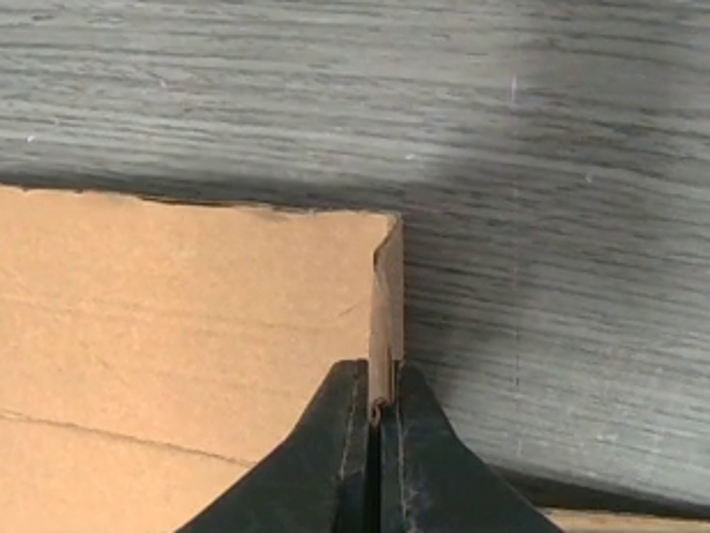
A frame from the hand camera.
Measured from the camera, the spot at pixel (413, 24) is 163 millimeters away.
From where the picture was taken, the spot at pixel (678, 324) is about 162 millimeters away.
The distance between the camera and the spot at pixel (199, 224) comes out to 194 millimeters.
